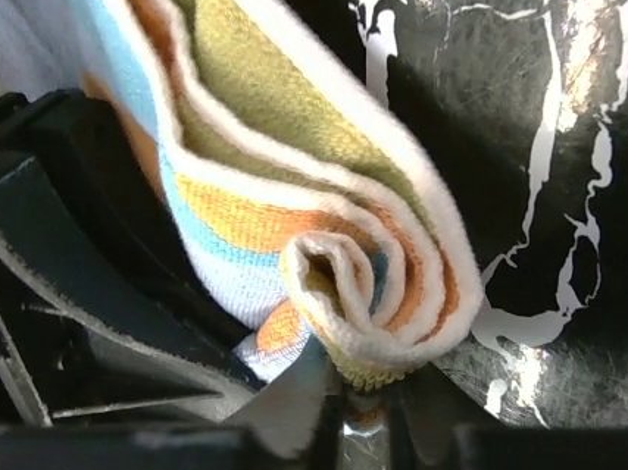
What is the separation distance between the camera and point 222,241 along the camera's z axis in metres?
0.13

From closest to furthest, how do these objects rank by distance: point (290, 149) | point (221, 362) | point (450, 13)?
1. point (450, 13)
2. point (290, 149)
3. point (221, 362)

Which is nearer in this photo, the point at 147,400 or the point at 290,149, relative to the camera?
the point at 290,149

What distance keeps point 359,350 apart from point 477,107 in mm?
47

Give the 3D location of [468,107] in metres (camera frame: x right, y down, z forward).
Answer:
(0.027, -0.022, 0.098)

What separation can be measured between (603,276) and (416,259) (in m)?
0.03

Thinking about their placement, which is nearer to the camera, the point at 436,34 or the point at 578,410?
the point at 436,34

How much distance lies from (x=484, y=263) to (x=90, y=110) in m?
0.11

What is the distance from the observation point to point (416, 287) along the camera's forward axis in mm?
106

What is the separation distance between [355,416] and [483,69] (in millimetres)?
68

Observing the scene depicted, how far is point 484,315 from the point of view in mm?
123

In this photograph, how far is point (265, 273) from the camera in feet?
0.44

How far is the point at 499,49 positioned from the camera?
0.09m

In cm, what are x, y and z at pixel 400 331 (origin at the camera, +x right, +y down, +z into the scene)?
(1.6, 1.8, 10.6)

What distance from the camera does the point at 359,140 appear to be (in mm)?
106

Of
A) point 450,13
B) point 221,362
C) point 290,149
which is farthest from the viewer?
point 221,362

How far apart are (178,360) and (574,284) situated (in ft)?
0.35

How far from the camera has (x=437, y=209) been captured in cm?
10.2

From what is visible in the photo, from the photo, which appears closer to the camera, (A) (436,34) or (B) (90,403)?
(A) (436,34)

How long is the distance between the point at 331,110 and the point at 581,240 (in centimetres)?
5.0

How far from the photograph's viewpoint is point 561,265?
100mm

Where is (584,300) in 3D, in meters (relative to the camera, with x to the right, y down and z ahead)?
(0.049, 0.012, 0.101)

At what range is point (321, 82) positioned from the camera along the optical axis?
0.351 ft
